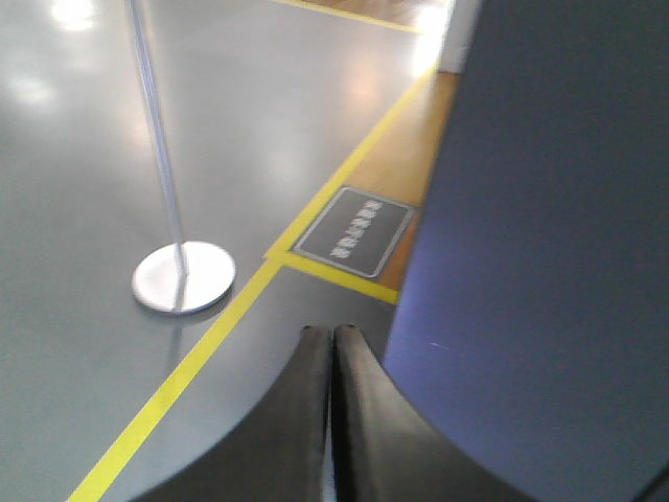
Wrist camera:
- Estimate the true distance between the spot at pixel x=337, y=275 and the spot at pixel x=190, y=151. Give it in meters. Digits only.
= 0.89
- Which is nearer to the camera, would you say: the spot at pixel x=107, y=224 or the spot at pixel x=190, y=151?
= spot at pixel x=107, y=224
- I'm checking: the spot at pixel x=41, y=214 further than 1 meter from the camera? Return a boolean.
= True
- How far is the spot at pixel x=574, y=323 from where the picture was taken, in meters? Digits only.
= 0.57
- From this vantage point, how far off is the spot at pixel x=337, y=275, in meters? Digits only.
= 1.53
